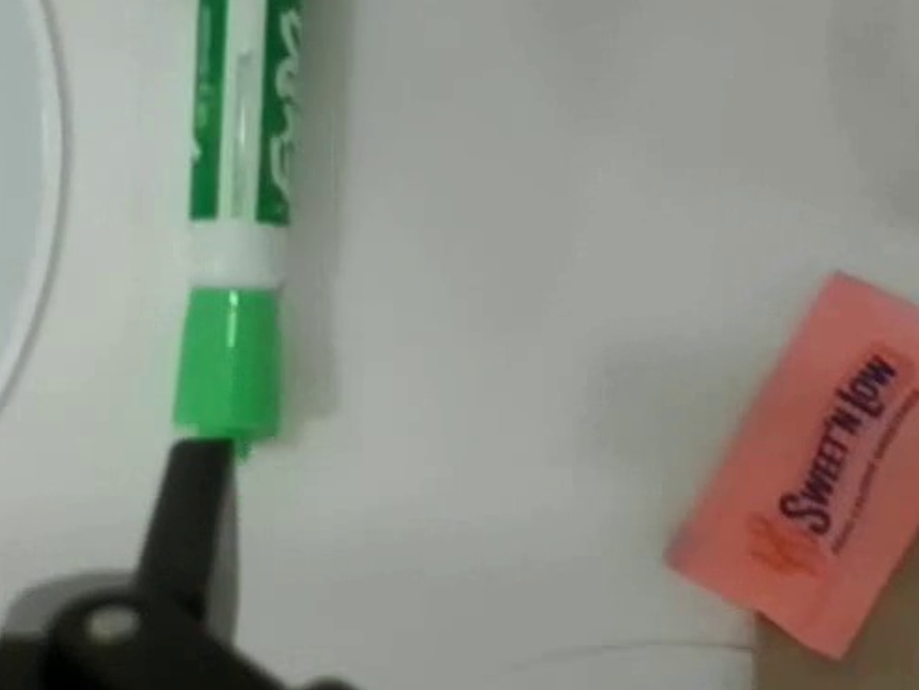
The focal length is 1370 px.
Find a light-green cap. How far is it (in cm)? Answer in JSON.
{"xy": [230, 366], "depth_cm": 22.1}
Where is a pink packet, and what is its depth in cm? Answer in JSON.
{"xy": [867, 409], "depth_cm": 24.2}
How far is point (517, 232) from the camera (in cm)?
24.0
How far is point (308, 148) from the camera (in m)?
0.237
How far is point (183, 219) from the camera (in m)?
0.235
